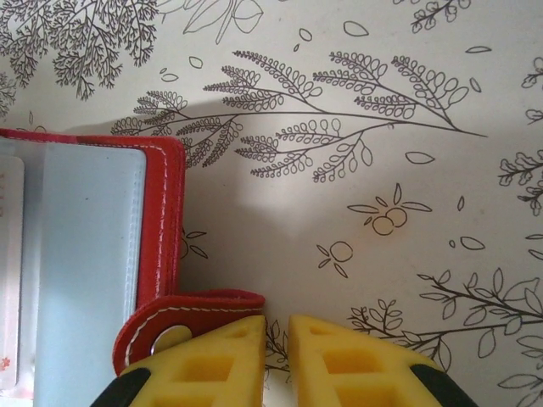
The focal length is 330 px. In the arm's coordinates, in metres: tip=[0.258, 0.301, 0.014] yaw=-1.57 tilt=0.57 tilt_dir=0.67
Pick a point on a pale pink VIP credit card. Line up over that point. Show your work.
Pale pink VIP credit card: pixel (12, 167)
Spot straight below the gripper: (280, 327)
Error right in the picture ≈ -0.083 m
Error up in the picture ≈ 0.049 m
Picture right, in the arm's axes = (cos(yaw), sin(yaw)) = (cos(-1.57), sin(-1.57)) = (0.001, -1.000)
Picture up, in the arm's axes = (-sin(yaw), cos(yaw)) = (1.000, 0.001)
Move = error right · picture right + error up · picture up = -0.083 · (0.001, -1.000) + 0.049 · (1.000, 0.001) = (0.049, 0.083) m
Target = tip + move = (0.258, 0.301) + (0.049, 0.083) = (0.307, 0.384) m
Distance to move = √(0.049² + 0.083²) = 0.096 m
Lined up before the move (within 0.02 m)? 0.096 ≥ 0.02, so no
